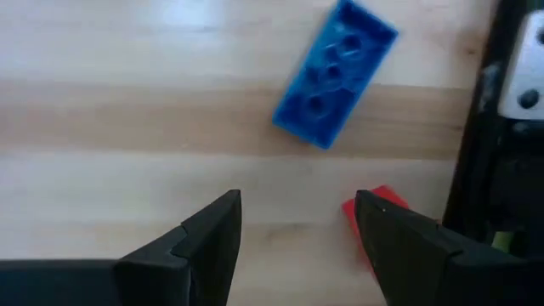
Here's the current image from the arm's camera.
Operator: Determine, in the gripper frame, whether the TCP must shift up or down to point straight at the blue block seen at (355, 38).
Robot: In the tool frame, the vertical direction toward the blue block seen at (355, 38) is up.
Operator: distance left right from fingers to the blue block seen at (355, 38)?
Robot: Roughly 2.6 centimeters to the right for the blue block seen at (355, 38).
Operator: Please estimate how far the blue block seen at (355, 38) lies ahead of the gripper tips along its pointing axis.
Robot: About 4.3 centimeters.
